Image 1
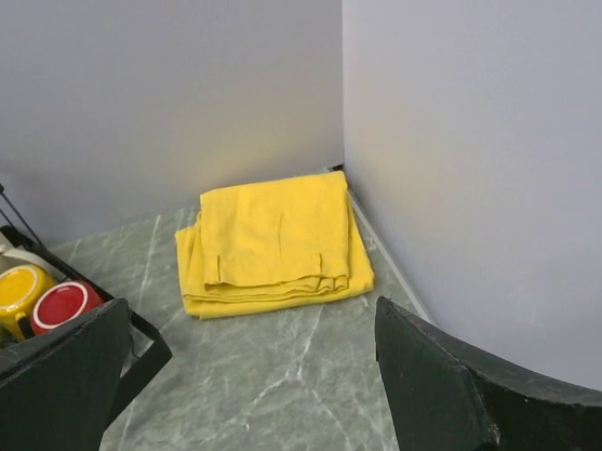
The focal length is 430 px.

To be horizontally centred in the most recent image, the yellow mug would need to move right.
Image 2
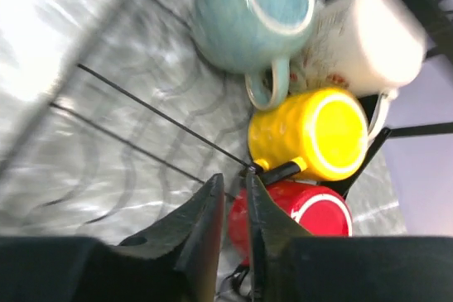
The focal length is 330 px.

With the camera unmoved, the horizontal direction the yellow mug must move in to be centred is left.
